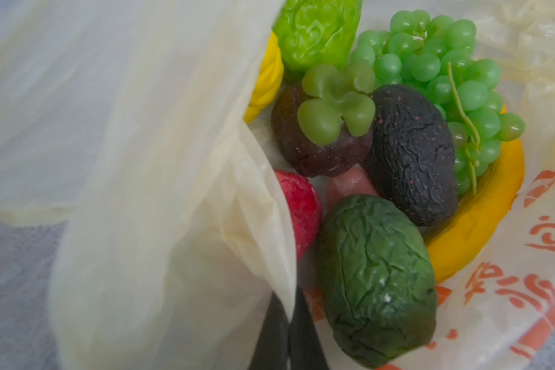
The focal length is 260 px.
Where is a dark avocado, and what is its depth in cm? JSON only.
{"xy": [411, 154], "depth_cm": 13.5}
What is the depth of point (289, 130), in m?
0.124
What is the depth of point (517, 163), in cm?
16.7
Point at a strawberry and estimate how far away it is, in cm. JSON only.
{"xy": [300, 210], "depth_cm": 11.8}
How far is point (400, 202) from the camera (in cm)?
13.6
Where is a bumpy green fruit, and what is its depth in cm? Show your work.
Location: (374, 282)
Endpoints: (322, 294), (430, 262)
Size in the image = √((430 − 322)² + (294 − 262)²) = 113 px
Real size ≈ 4.6 cm
Distance = focal length × real size ÷ size in the image = 260 × 4.6 ÷ 113 = 10.6 cm
